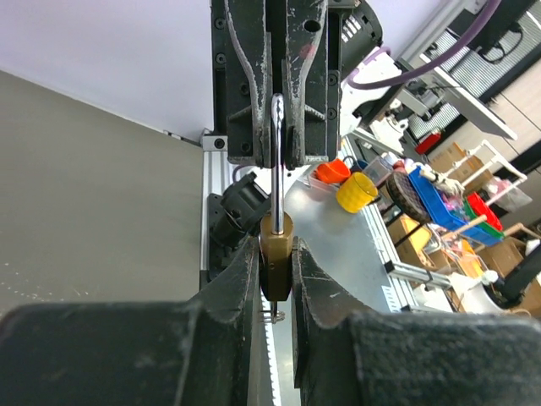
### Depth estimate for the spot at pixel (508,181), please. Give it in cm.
Around 361.7cm

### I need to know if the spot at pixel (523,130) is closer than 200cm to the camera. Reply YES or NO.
NO

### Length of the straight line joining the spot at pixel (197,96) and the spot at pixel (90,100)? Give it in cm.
Around 21.3cm

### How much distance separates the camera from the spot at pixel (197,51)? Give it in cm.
Around 65.4cm

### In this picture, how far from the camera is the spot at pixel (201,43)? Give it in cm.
Around 64.4cm

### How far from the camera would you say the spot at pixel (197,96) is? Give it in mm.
Around 727mm

